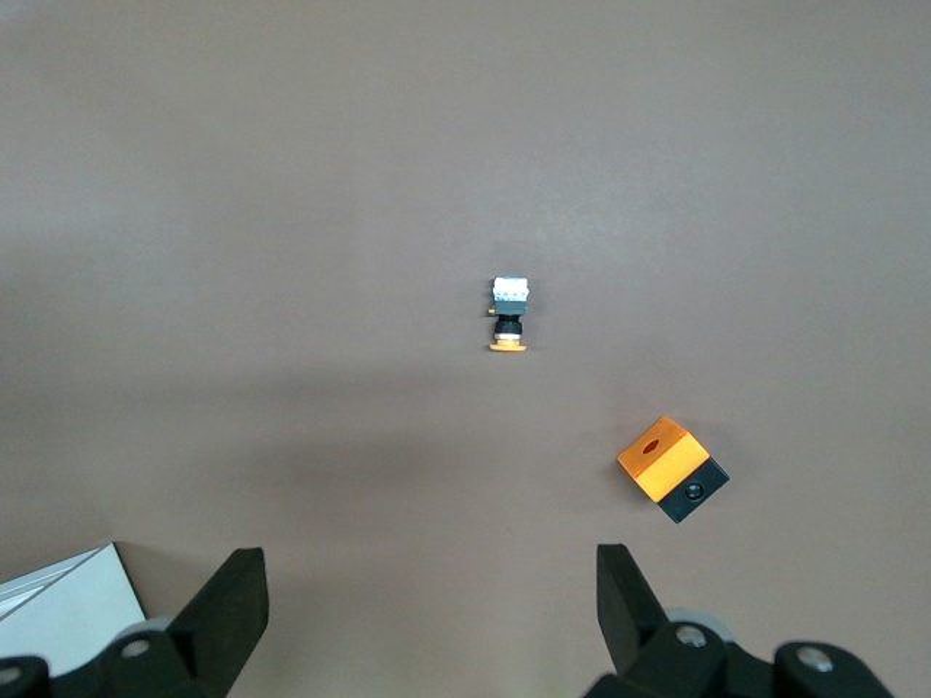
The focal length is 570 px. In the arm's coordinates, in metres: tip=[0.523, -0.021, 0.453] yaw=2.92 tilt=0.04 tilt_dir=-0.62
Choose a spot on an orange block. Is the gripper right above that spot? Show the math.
Orange block: at (666, 454)
Where the gripper would land: (471, 364)
Offset right in the picture ≈ 0.193 m
Offset up in the picture ≈ -0.082 m
Picture right, in the arm's axes = (cos(yaw), sin(yaw)) = (cos(2.92), sin(2.92)) = (-0.976, 0.220)
Picture up, in the arm's axes = (-sin(yaw), cos(yaw)) = (-0.220, -0.976)
Move = offset right × picture right + offset up × picture up = 0.193 × (-0.976, 0.220) + (-0.082) × (-0.220, -0.976) = (-0.170, 0.122) m
Target = tip + move = (0.523, -0.021) + (-0.170, 0.122) = (0.353, 0.101) m
Distance to move = √((-0.170)² + 0.122²) = 0.209 m
Lined up (within 0.02 m)? 0.209 ≥ 0.02, so no
